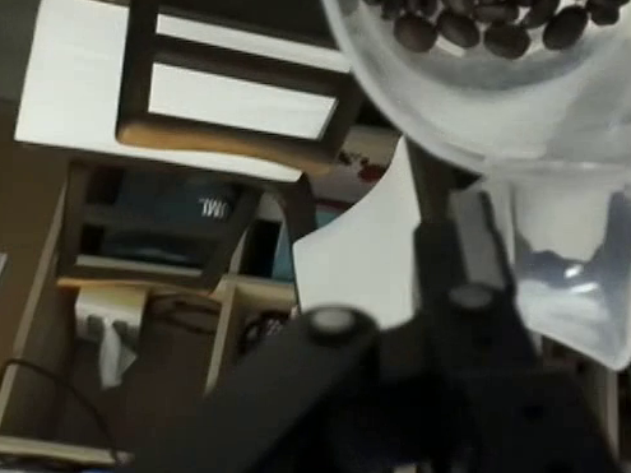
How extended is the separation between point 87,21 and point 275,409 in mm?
1216

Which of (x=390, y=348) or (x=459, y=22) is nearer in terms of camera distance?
(x=390, y=348)

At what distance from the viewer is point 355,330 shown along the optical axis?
12.0cm

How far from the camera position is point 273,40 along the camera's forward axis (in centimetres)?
124.6

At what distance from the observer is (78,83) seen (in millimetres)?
1384

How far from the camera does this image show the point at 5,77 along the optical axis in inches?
99.43

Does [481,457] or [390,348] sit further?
[390,348]

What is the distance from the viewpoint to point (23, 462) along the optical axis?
5.566 ft

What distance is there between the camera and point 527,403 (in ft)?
0.328

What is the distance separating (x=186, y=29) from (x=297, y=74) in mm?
175

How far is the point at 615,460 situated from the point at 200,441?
43 millimetres

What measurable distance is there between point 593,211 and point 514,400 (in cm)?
7.4

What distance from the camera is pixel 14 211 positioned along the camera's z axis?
2.199m

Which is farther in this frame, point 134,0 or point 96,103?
point 96,103

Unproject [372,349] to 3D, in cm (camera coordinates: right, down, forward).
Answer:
(0.7, 1.4, 11.8)

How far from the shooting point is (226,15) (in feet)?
4.006

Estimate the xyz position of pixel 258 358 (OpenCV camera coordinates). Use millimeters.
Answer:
(-7, 15, 117)

